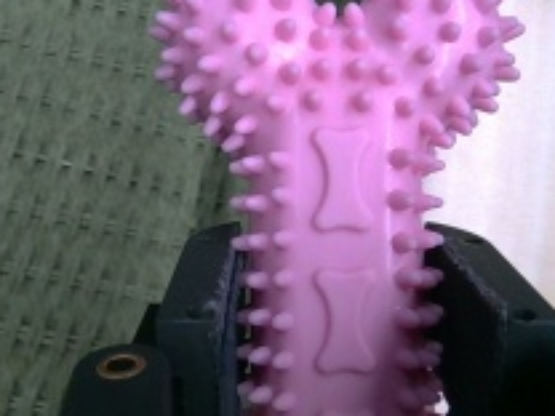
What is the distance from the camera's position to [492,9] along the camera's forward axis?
7.6cm

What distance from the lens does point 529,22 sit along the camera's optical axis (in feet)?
0.966

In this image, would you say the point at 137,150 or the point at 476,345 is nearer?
the point at 476,345

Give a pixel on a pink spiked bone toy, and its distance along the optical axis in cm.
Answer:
[337,169], 7.2 cm

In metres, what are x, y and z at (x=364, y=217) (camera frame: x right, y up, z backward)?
(0.011, -0.001, -0.072)

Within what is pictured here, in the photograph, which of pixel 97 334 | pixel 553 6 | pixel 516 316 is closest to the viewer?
pixel 516 316

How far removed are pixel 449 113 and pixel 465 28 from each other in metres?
0.011

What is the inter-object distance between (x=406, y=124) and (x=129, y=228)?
19.7cm

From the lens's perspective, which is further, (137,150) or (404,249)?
(137,150)

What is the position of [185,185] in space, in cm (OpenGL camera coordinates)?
(-4.1, 1.0, -25.8)

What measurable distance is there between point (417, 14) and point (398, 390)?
4.8 centimetres

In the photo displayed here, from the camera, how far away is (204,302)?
71 mm

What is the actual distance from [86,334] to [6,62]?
4.93 inches

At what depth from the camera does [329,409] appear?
7.1cm

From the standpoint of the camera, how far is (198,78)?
75 millimetres

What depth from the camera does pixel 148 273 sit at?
0.820 ft

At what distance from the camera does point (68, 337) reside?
0.797ft

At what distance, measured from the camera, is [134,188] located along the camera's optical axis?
0.841ft
